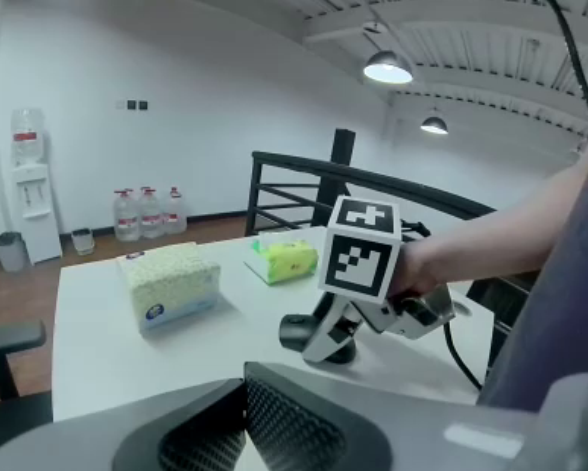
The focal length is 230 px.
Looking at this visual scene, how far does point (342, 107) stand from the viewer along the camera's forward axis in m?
3.719

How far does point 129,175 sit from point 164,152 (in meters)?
0.440

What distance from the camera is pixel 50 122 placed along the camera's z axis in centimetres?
120.8

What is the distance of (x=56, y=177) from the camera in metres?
1.380

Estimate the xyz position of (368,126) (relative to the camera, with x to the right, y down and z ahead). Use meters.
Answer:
(1.497, -2.096, 4.392)

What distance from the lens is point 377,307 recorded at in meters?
0.217

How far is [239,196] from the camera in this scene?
2927mm

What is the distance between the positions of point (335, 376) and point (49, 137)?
8.521ft

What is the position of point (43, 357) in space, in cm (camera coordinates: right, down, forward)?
(-126.3, 63.2, 63.3)

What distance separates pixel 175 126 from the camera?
2.087 metres

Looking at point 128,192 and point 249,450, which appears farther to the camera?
point 128,192

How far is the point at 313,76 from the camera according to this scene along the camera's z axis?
10.216 ft

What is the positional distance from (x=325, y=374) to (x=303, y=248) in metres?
0.263

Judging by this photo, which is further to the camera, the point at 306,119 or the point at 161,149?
the point at 306,119

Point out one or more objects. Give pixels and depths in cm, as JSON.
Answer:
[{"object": "mouse", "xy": [304, 327], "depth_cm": 30.2}]

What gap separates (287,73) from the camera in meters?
2.820

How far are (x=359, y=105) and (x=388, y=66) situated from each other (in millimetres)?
2031

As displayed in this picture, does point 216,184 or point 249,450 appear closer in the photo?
point 249,450
